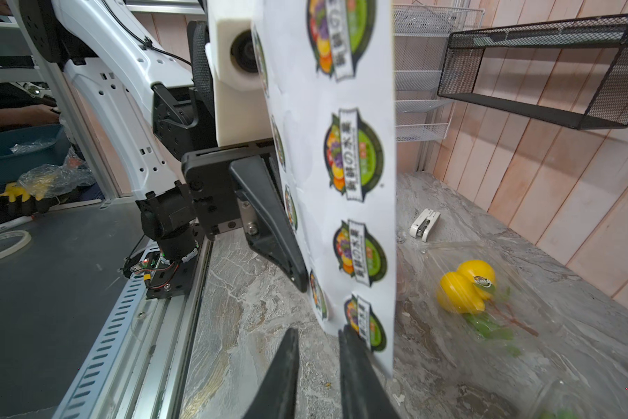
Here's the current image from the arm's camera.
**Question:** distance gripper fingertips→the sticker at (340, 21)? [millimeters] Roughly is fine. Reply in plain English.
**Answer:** The sticker at (340, 21) is located 99 mm from the end effector's fingertips.

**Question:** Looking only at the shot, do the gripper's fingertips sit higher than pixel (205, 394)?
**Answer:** Yes.

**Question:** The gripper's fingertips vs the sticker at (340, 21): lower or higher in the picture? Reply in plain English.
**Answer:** In the picture, the gripper's fingertips appear lower than the sticker at (340, 21).

